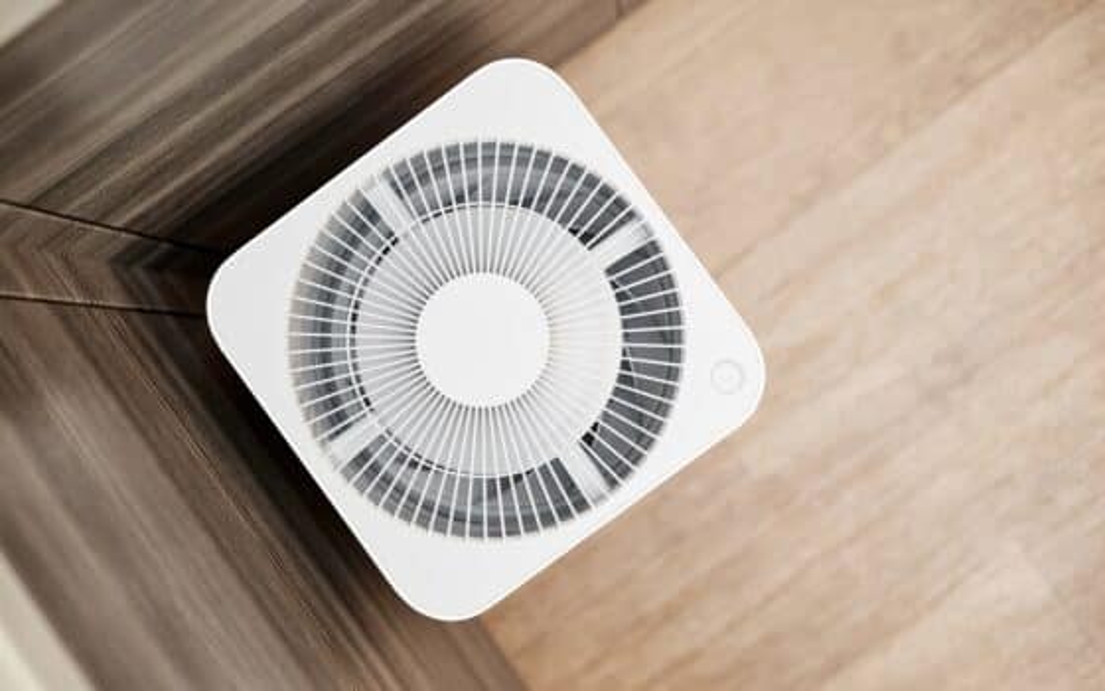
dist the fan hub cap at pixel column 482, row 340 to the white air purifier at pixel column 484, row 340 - 1 millimeter
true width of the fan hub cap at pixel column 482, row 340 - 73 millimeters
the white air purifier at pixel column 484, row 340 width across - 276 millimeters
